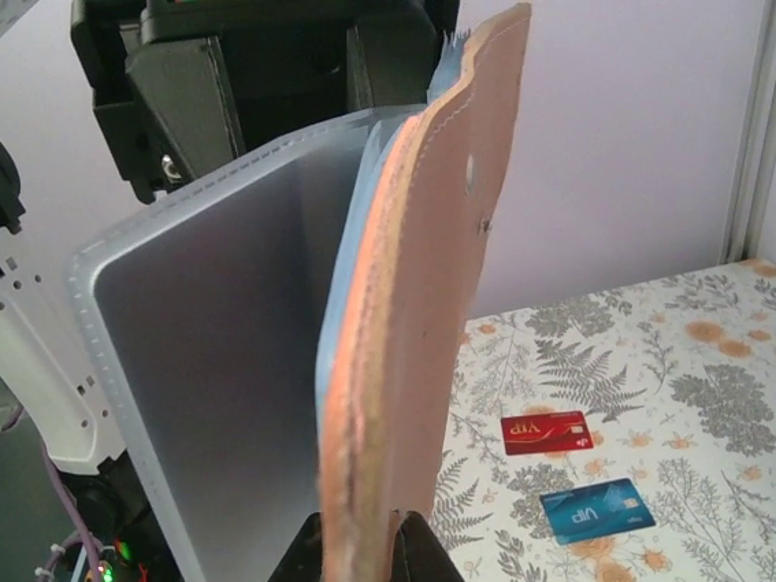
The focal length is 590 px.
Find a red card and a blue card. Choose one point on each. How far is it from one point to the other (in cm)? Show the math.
Red card: at (553, 432), depth ≈ 60.5 cm
Blue card: at (598, 510), depth ≈ 52.1 cm
Offset across the image ≈ 5.7 cm
Depth offset = 60.5 - 52.1 = 8.4 cm
Total distance = sqrt(offset across the image^2 + depth offset^2) = sqrt(5.7^2 + 8.4^2) = 10.2 cm
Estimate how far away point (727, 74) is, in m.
0.68
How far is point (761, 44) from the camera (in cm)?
66.0
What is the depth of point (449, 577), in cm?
6.9
